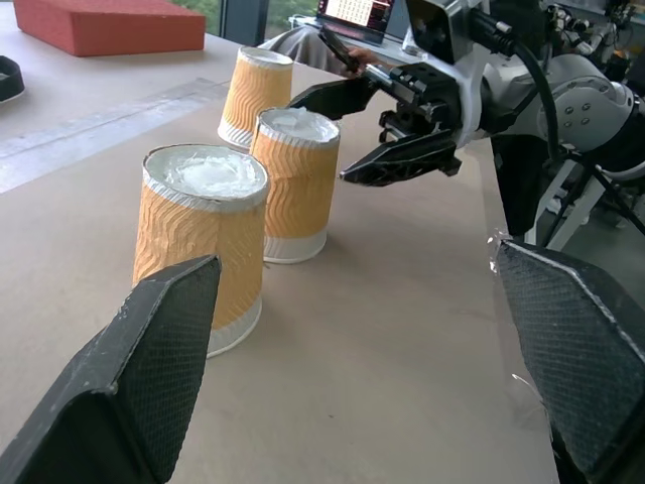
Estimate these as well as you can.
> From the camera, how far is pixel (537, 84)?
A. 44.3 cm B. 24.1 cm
B
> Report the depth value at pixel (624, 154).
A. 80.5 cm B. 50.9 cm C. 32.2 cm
C
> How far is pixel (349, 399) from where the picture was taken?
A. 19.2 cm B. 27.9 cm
A
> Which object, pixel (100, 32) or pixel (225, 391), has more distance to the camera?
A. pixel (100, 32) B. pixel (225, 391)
A
